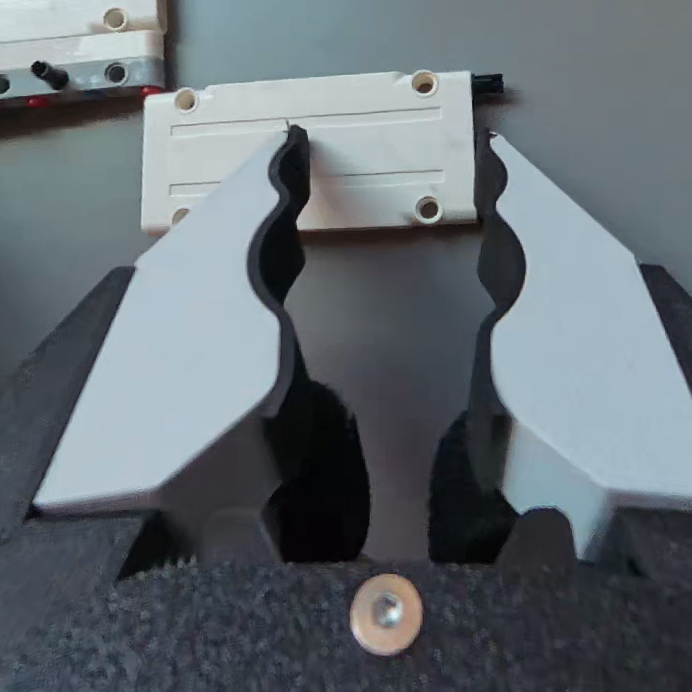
Estimate how far the black pin at (489, 88) lies from the narrower white panel at (371, 155) in the physical scene.
(1) 116 mm
(2) 53 mm
(3) 78 mm
(4) 35 mm
4
Could you estimate how far the black pin at (489, 88) is from the camera?
(1) 254 mm
(2) 468 mm
(3) 138 mm
3
what depth is pixel (544, 343) at
(1) 38 mm
(2) 81 mm
(3) 174 mm
2
What's the length of the vector from pixel (313, 80) to pixel (205, 20)?
(1) 14 mm
(2) 73 mm
(3) 24 mm
(4) 42 mm
4
Need depth of pixel (205, 20) from the camera.
(1) 156 mm
(2) 256 mm
(3) 695 mm
(4) 422 mm
1
Which is closer: pixel (262, 268), the narrower white panel at (371, 155)?
(1) the narrower white panel at (371, 155)
(2) pixel (262, 268)
2
How far back from the lens is pixel (676, 189)?
(1) 335 mm
(2) 85 mm
(3) 212 mm
(4) 134 mm
4
